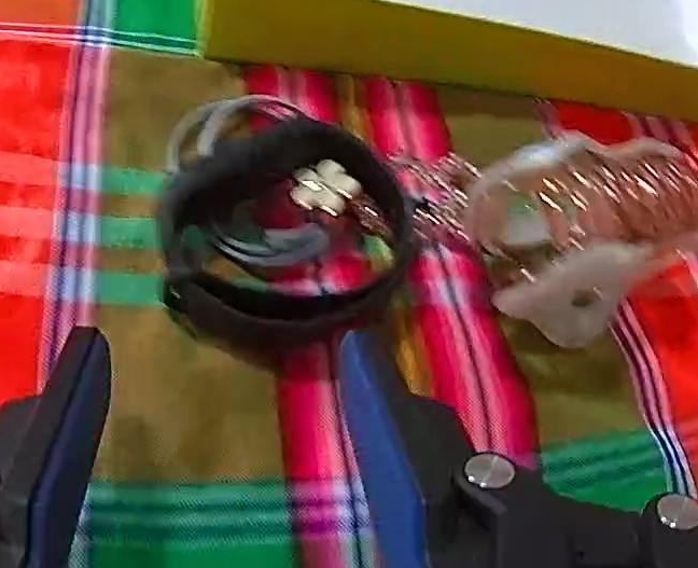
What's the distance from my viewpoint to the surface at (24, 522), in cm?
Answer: 6.9 cm
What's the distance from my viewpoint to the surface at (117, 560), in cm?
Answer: 11.9 cm
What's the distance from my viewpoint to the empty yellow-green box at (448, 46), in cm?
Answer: 20.9 cm
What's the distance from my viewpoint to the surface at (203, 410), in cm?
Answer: 14.2 cm
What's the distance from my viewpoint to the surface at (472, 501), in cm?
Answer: 8.1 cm
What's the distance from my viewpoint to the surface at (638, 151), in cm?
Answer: 17.4 cm
